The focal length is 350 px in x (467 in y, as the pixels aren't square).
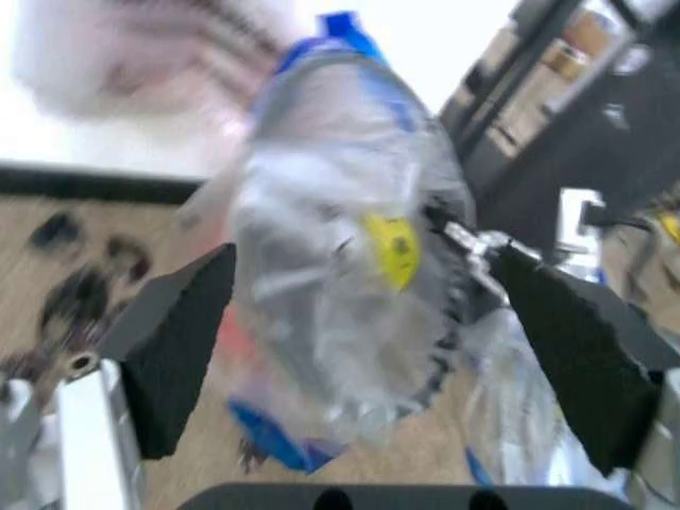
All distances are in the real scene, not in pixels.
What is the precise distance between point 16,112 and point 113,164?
11.3 cm

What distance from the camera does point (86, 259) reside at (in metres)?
0.501

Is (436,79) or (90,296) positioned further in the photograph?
(436,79)

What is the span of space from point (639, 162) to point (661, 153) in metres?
0.028

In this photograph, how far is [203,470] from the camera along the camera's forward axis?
18.48 inches

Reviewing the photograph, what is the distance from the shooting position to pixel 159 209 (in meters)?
0.592

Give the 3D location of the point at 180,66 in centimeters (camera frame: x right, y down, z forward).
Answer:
(-18.7, -17.0, 40.8)

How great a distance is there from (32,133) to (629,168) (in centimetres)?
92.0

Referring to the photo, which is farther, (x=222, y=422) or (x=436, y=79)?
(x=436, y=79)

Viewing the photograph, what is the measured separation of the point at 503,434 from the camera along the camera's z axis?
0.687 meters

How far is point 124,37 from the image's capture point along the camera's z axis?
33.5 cm

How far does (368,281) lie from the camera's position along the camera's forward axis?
0.285 metres

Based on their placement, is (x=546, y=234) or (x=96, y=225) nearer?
(x=96, y=225)

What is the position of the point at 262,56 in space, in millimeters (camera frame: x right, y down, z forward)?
(-92, -187, 427)

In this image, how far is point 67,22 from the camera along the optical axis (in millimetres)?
290

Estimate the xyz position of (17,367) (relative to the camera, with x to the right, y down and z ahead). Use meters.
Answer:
(-0.387, 0.100, 0.414)

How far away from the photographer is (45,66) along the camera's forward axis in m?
0.300

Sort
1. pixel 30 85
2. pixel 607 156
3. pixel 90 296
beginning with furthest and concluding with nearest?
pixel 607 156 > pixel 90 296 > pixel 30 85

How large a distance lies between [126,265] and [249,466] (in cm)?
29.6

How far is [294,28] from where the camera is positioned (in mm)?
411

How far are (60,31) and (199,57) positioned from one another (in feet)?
0.501

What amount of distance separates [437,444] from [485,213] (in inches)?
15.85

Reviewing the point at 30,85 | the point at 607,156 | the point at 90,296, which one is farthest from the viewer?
the point at 607,156
